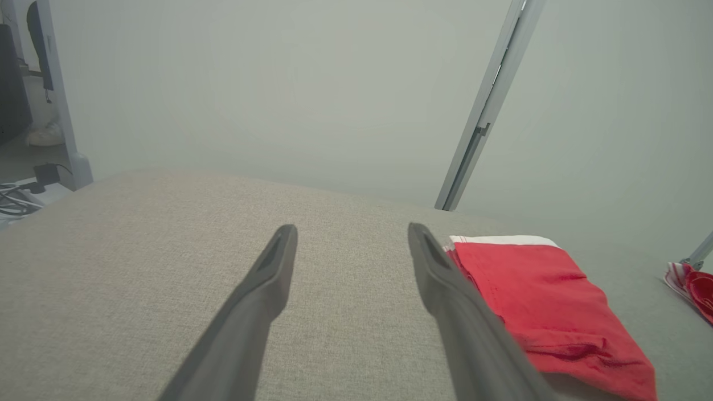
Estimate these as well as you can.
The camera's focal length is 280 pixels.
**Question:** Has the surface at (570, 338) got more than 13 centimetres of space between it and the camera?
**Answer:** yes

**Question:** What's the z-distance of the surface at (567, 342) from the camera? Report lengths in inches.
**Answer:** About 7.9 inches from the camera.

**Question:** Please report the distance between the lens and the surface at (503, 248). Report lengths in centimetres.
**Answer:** It's roughly 30.3 centimetres from the lens.

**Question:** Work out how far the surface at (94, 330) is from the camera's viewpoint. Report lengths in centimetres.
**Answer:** 18.7 centimetres or so.

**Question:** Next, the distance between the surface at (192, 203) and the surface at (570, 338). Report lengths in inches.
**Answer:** It comes to 16.2 inches.

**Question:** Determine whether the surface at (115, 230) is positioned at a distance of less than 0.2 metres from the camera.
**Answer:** no

